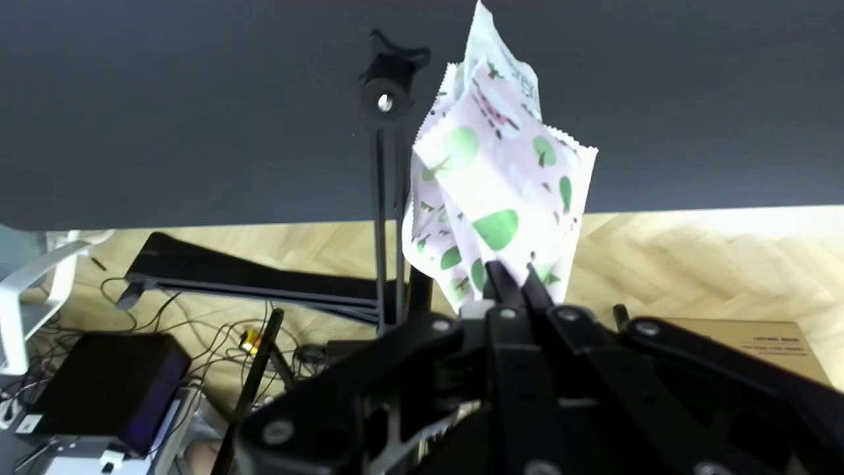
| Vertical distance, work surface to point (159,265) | 0.176 m. |
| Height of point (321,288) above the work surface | 0.183 m. |
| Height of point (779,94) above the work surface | 0.000 m. |
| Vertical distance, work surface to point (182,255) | 0.161 m. |
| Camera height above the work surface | 0.451 m. |
